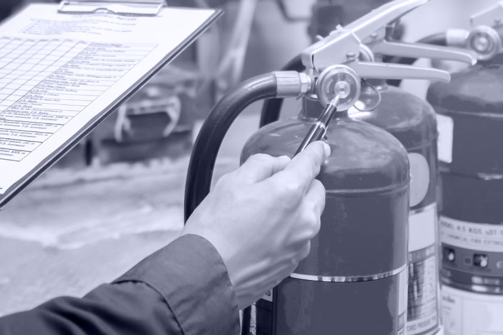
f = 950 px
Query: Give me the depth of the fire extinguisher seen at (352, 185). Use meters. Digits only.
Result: 0.871
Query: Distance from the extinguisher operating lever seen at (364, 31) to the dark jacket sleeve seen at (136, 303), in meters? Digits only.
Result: 0.390
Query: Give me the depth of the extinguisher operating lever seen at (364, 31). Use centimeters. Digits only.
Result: 96.9
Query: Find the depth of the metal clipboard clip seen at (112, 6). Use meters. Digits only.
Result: 1.005
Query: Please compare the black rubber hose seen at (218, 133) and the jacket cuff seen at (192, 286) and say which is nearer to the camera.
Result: jacket cuff
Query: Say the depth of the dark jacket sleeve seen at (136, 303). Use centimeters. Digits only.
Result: 73.7
